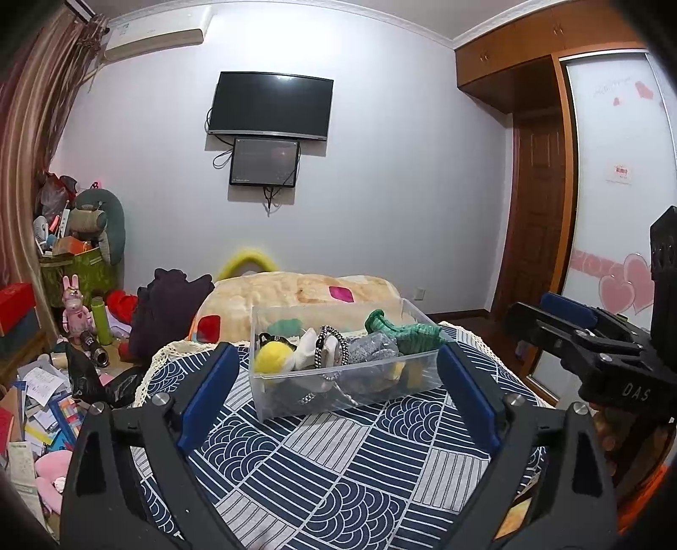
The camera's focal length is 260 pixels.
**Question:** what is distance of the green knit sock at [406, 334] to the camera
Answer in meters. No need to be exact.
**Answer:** That's 0.30 meters.

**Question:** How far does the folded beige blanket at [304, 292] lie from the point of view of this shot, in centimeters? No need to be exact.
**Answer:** Maybe 85 centimeters.

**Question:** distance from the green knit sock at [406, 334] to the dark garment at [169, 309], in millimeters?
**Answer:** Roughly 679 millimeters in a straight line.

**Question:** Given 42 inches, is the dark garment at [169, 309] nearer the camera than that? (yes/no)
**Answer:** yes

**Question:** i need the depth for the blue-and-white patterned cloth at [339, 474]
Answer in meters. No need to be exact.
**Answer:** The depth is 0.20 meters.

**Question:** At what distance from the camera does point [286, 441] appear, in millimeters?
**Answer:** Close to 234 millimeters.

